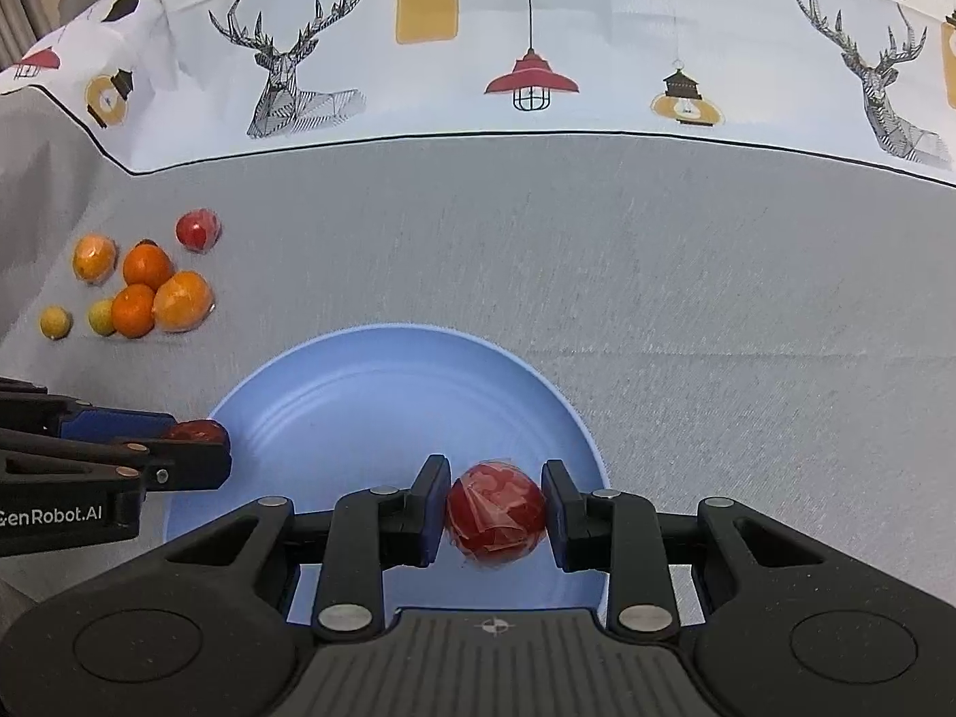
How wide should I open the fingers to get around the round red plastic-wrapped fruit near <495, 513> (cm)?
2.7 cm
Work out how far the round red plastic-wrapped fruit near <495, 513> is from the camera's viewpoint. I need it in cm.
12.4 cm
